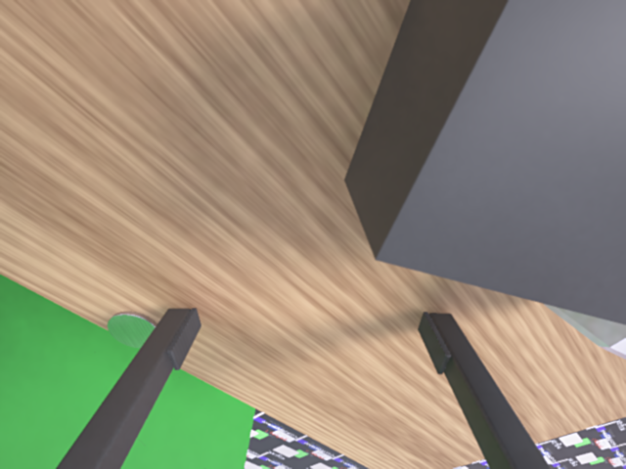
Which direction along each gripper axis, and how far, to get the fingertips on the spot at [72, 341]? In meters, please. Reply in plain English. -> 0.267 meters to the left, 0.154 meters down and 0.107 meters forward in the hand's frame.
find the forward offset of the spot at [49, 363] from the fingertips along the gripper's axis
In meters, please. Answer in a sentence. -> It's 0.080 meters.
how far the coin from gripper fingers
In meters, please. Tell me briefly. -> Close to 0.077 meters.
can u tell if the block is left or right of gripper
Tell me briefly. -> From what I can see, right.
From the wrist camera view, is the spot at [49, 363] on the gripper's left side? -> yep
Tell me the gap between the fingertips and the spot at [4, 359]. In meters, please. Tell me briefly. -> Something like 0.324 meters.
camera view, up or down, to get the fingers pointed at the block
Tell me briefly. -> Looks like up.
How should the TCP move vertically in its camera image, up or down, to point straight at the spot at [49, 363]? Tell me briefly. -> Should be down.
